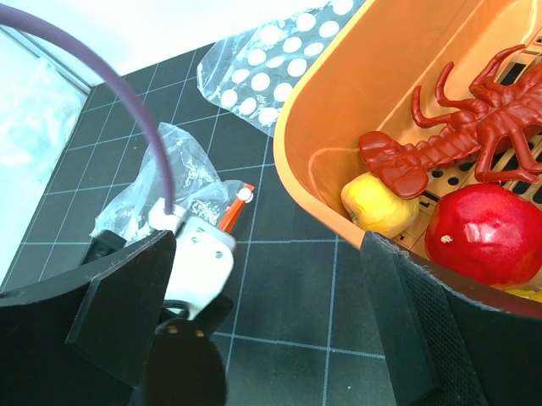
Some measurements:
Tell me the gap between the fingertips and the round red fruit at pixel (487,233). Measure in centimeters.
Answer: 15.1 centimeters
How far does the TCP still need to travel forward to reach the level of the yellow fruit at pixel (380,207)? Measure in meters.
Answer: 0.084 meters
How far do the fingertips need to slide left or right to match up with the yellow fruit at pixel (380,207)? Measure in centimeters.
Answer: 8.9 centimeters to the right
